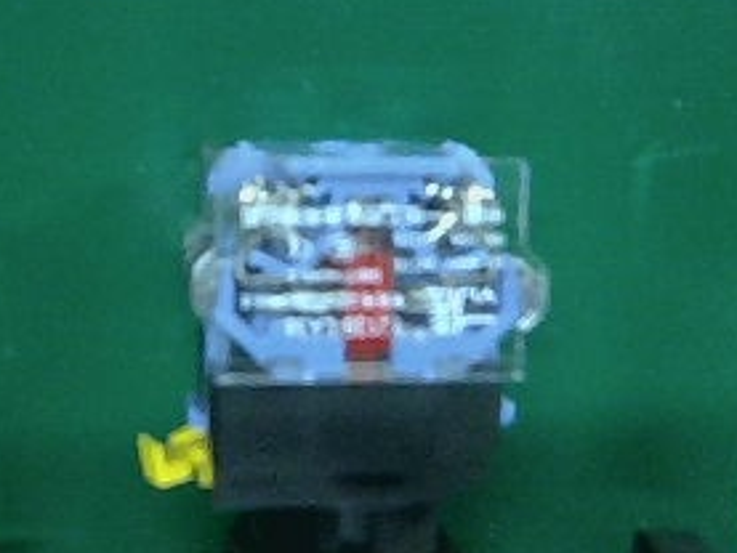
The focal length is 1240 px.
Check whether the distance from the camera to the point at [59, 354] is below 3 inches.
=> No
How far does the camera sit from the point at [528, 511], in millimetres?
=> Somewhere near 166 millimetres.
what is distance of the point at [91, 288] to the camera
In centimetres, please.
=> About 14.7 centimetres from the camera.
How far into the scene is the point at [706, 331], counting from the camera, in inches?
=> Close to 6.5 inches.
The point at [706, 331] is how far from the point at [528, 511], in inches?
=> I'd say 1.3 inches.
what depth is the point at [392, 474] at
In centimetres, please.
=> Estimated at 14.3 centimetres.
